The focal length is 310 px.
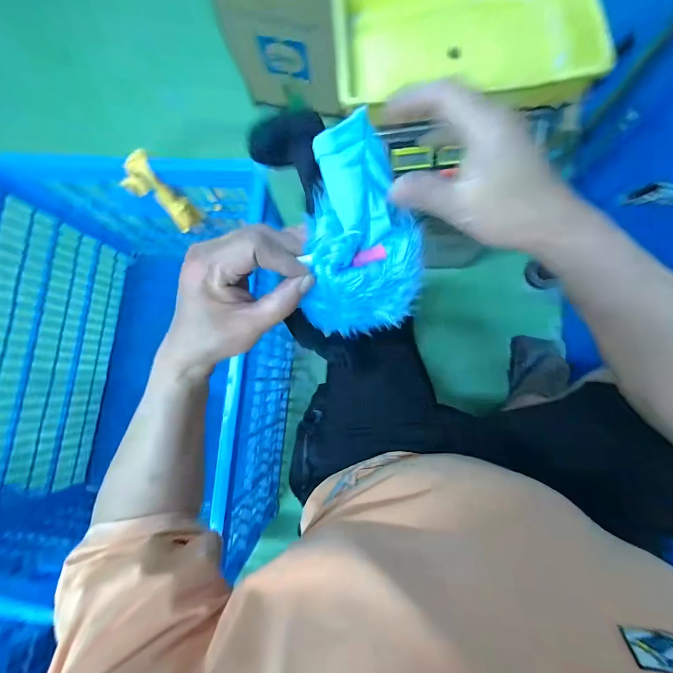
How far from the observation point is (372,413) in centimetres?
50.3

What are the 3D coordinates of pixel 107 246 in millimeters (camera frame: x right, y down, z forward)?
(-690, -272, 929)

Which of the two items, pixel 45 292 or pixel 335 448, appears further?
pixel 45 292

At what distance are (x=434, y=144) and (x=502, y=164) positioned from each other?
0.156 ft

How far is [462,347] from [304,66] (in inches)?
36.44

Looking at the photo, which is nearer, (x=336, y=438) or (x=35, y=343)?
(x=336, y=438)

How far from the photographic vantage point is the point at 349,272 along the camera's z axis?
231mm

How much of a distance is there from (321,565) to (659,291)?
0.963 feet

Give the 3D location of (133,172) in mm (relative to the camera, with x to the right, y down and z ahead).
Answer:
(-392, -317, 597)

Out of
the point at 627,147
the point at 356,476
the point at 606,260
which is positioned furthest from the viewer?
the point at 627,147

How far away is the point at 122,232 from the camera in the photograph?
0.885 meters

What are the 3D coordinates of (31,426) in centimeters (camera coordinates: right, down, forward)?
(-74.7, 22.0, 75.6)

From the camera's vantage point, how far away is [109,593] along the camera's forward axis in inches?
8.71

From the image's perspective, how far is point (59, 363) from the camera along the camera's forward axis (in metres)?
0.812

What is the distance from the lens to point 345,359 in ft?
1.651

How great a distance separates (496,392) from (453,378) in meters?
0.119

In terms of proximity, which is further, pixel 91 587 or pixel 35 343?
pixel 35 343

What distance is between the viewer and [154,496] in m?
0.288

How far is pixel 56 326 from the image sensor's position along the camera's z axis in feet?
2.612

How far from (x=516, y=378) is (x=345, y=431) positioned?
61.2 centimetres

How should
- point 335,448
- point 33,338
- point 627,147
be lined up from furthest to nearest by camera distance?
point 33,338
point 627,147
point 335,448

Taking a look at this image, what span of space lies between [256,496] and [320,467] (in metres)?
0.394

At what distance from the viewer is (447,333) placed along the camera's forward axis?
0.934m
